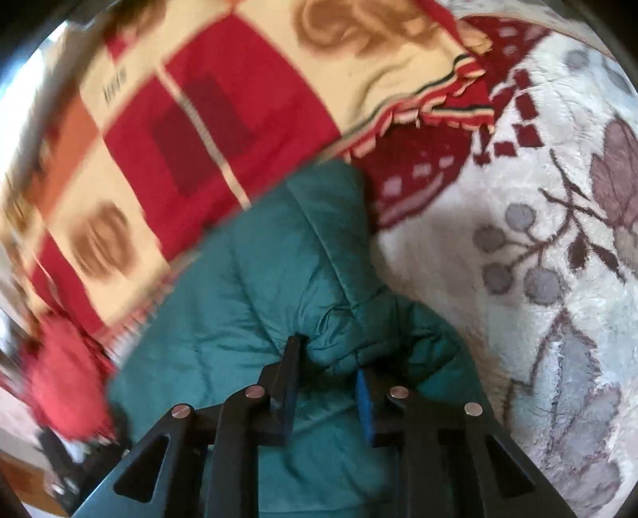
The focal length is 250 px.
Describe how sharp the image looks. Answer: The image is somewhat soft and blurry, especially toward the left side.
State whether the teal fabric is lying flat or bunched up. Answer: The teal fabric is bunched up and creased near the jaws.
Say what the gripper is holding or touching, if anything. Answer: The gripper's jaws are at a puffy, teal quilted piece of fabric, and appear to be touching it.
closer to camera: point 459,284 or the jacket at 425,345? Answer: The jacket at 425,345.
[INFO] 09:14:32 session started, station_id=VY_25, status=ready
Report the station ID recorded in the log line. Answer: VY_25
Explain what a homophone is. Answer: A homophone is a word that sounds the same as another word but has a different meaning, and often a different spelling.
